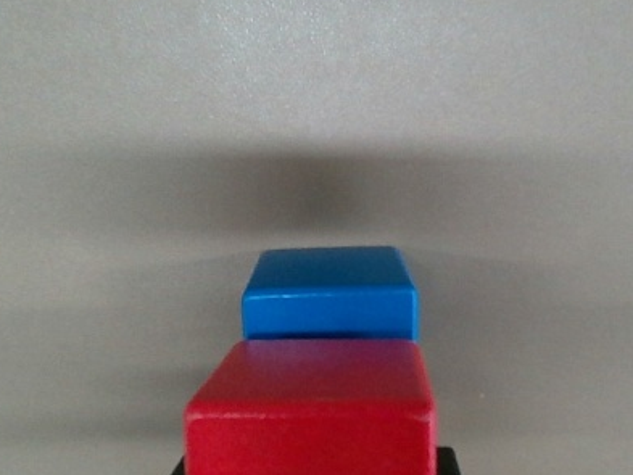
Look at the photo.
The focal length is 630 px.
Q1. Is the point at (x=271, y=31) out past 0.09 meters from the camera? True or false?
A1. true

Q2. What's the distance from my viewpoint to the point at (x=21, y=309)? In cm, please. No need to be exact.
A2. approx. 23 centimeters

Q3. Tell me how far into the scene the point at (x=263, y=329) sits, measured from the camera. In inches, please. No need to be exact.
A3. approx. 7 inches

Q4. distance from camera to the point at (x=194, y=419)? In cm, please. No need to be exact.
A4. approx. 13 centimeters

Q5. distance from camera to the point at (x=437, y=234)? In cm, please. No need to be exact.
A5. approx. 22 centimeters

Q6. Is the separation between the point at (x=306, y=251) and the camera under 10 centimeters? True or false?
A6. false

